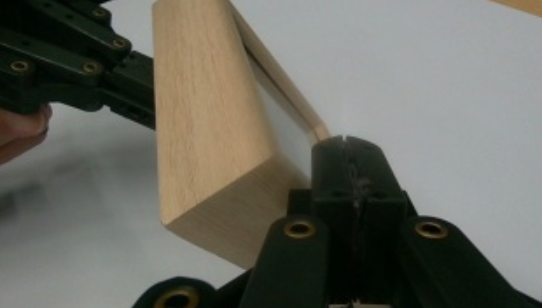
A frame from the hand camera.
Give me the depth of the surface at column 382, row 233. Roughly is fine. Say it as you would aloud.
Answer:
seventy-six millimetres
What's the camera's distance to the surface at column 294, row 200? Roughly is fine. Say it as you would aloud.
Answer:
eighty-seven millimetres
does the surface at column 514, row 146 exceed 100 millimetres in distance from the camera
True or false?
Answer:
true
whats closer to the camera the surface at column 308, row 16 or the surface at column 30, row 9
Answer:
the surface at column 30, row 9
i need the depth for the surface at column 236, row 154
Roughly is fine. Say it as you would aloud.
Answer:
eighty-six millimetres
